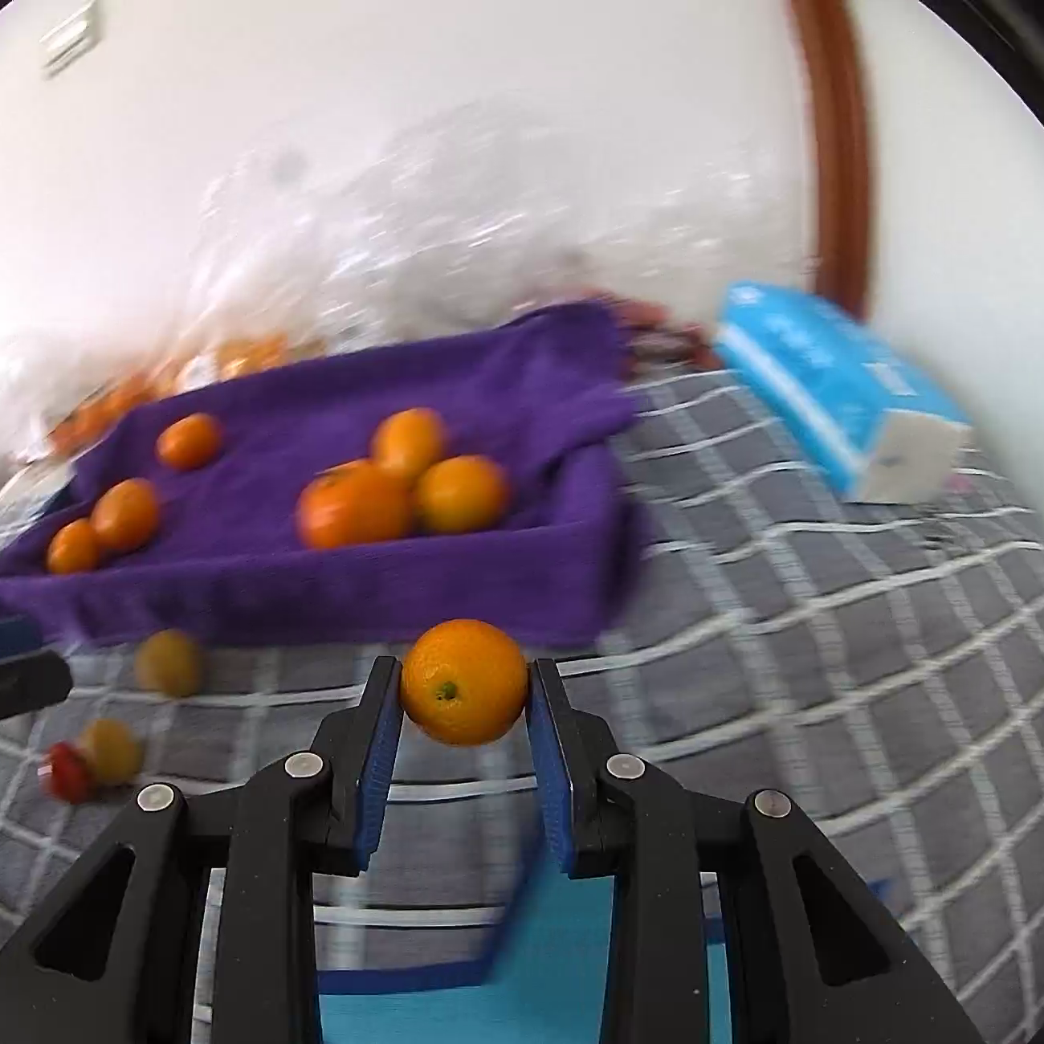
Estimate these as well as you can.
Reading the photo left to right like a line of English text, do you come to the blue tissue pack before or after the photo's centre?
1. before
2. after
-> 2.
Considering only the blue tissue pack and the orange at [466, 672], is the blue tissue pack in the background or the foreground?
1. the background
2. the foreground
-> 1.
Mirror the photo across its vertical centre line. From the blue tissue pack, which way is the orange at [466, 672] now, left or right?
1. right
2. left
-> 1.
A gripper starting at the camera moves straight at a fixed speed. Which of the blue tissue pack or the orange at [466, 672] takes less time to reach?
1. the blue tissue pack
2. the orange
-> 2.
